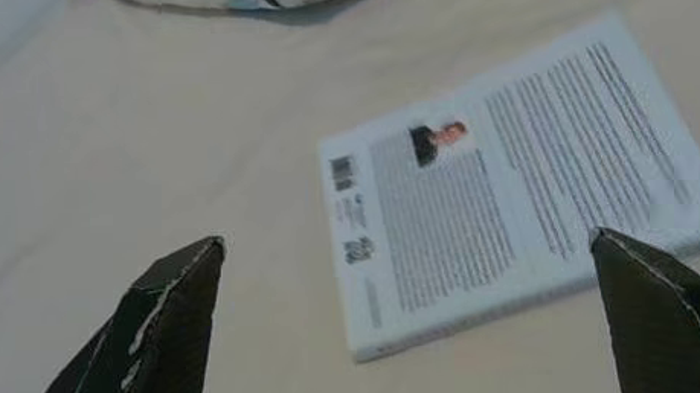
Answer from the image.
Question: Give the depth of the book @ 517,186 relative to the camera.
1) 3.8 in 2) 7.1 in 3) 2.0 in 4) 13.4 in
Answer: 4) 13.4 in

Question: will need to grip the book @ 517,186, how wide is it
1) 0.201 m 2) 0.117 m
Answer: 1) 0.201 m

